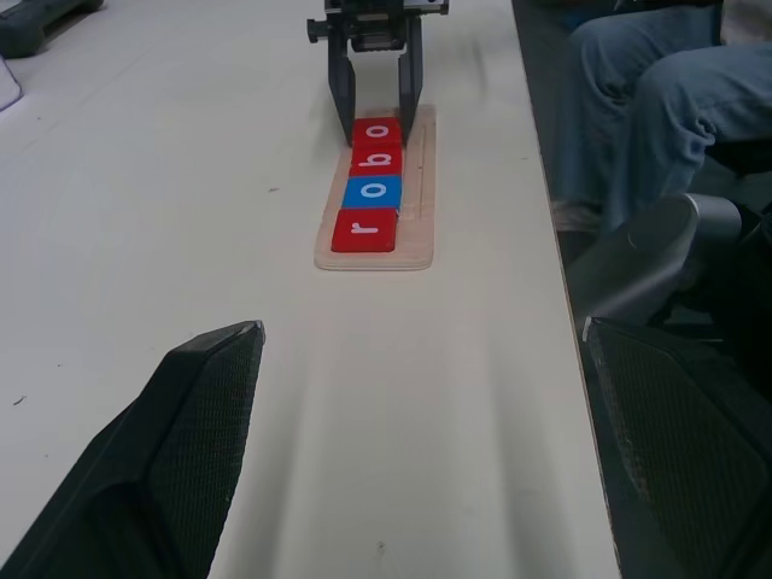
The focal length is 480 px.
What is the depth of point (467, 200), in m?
0.247
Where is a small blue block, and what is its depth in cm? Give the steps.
Pixel: (366, 192)
Edge pixels: (345, 191), (401, 193)
Apparent size = √((401 − 345)² + (193 − 191)²) = 56 px
Physical size ≈ 3.0 cm
Depth = focal length × physical size / apparent size = 480 × 3.0 / 56 = 25.7 cm
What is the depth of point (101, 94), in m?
0.387
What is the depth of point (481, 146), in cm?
28.1
